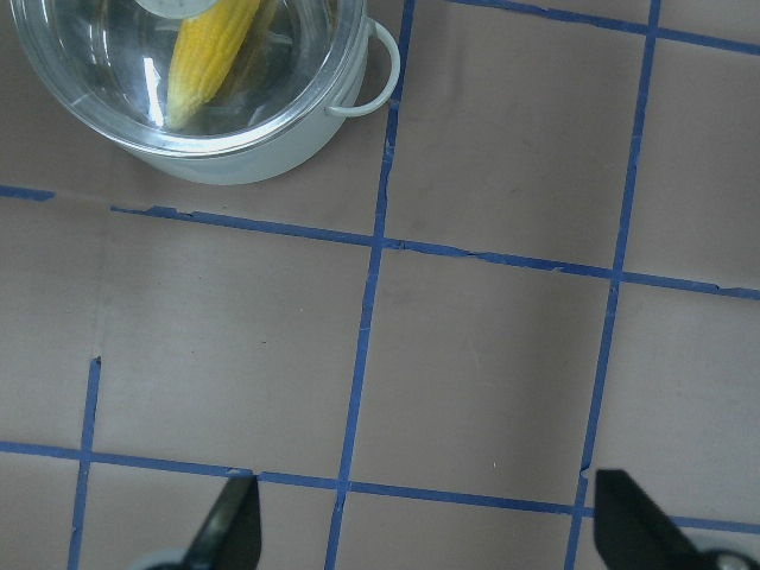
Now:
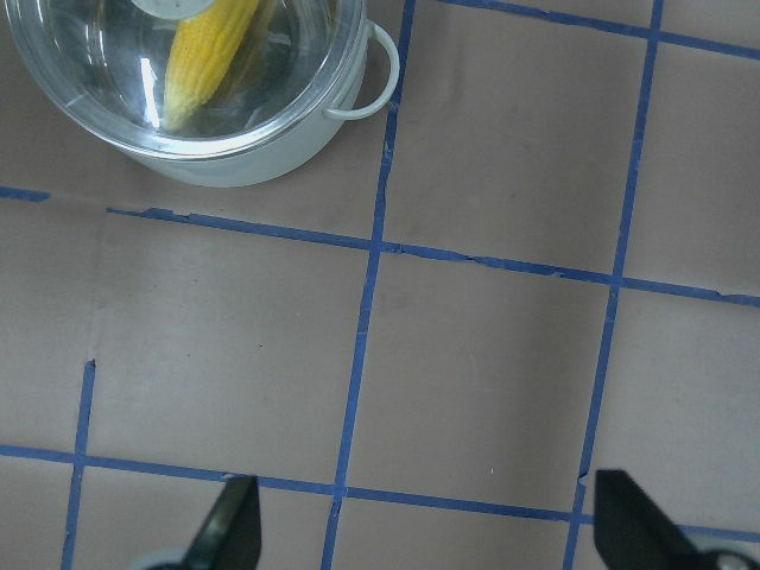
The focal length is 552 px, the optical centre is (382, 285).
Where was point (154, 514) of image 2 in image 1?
[160, 510]
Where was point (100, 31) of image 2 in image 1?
[103, 31]
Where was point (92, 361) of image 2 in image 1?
[97, 358]
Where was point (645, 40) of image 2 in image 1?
[643, 37]
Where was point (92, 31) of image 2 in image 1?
[95, 31]
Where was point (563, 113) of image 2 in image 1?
[562, 109]
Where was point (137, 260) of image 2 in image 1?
[141, 258]
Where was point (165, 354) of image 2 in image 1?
[170, 351]
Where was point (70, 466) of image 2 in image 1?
[76, 462]
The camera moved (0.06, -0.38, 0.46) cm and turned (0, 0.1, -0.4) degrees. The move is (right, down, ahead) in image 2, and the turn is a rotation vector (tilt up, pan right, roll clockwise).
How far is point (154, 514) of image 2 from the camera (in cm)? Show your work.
In image 1: (160, 510)
Lens distortion: small
With the camera's turn undone = (160, 510) rotated by (0, -0.1, 0.4) degrees = (157, 509)
Disparity in y = 509 - 514 = -5 px, too small to triangulate
Depth ≈ 52.5 cm
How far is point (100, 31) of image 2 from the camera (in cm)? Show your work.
In image 1: (103, 31)
Lens distortion: small
With the camera's turn undone = (103, 31) rotated by (0, -0.1, 0.4) degrees = (104, 29)
Disparity in x = 104 - 100 = 4 px, too small to triangulate
Depth ≈ 42.1 cm
